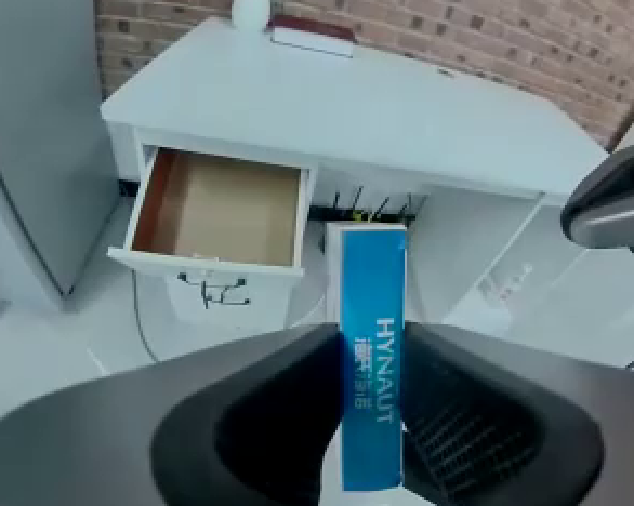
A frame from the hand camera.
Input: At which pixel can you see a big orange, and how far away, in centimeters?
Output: no big orange visible
